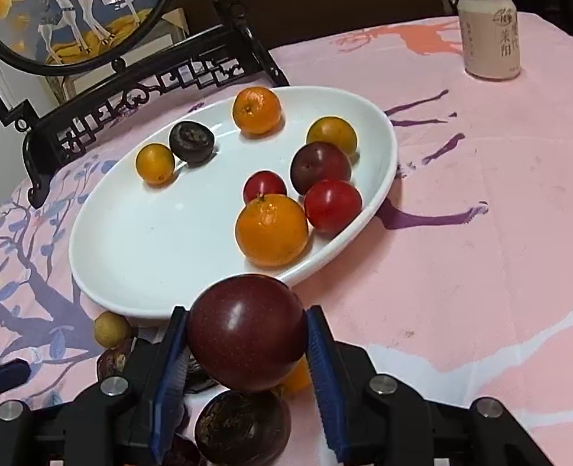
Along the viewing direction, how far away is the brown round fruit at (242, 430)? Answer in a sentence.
In camera coordinates, the brown round fruit at (242, 430) has a depth of 131 mm.
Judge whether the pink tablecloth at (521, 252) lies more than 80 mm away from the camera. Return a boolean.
True
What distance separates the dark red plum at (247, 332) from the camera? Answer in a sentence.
The depth of the dark red plum at (247, 332) is 104 mm.
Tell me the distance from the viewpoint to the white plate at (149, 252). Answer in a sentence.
The white plate at (149, 252) sits 256 mm from the camera.
